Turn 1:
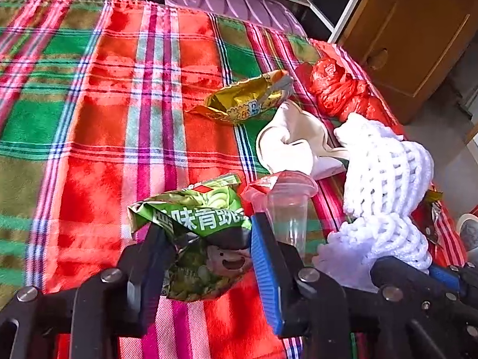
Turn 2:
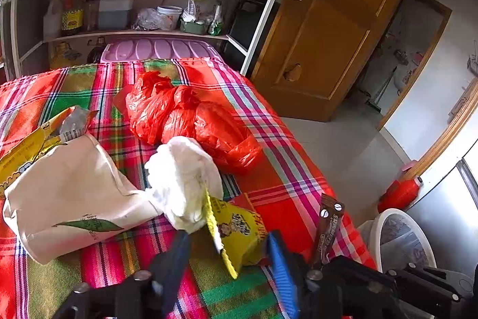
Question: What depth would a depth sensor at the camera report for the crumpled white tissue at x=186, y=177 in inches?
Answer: approx. 4.4 inches

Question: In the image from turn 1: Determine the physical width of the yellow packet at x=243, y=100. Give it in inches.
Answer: approx. 1.3 inches

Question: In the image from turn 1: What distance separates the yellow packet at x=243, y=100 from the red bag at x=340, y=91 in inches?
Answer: approx. 4.4 inches

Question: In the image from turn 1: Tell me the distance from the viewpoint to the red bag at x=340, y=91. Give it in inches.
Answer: approx. 10.4 inches

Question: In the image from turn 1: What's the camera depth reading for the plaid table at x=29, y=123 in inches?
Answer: approx. 7.0 inches

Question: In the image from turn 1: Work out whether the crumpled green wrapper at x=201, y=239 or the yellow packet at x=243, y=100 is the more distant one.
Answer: the yellow packet

